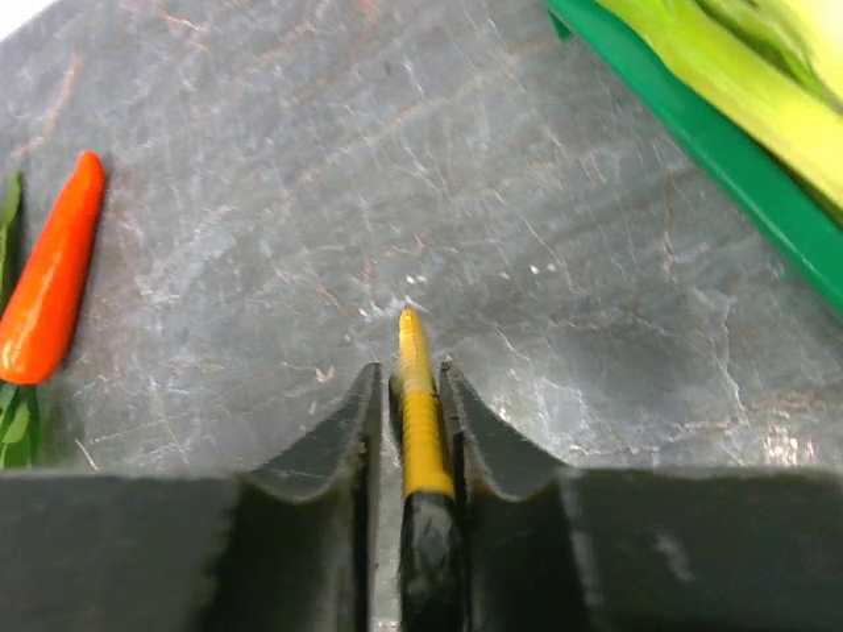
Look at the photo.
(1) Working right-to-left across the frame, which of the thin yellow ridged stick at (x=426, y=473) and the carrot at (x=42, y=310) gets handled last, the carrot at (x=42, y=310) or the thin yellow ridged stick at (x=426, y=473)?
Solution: the carrot
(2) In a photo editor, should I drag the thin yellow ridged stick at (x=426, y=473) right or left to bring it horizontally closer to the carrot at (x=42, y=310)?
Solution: left
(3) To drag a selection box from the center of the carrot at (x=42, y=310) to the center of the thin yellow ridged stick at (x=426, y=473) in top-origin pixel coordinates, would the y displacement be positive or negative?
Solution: positive
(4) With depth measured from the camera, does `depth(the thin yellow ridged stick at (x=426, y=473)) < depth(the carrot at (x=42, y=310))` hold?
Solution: yes
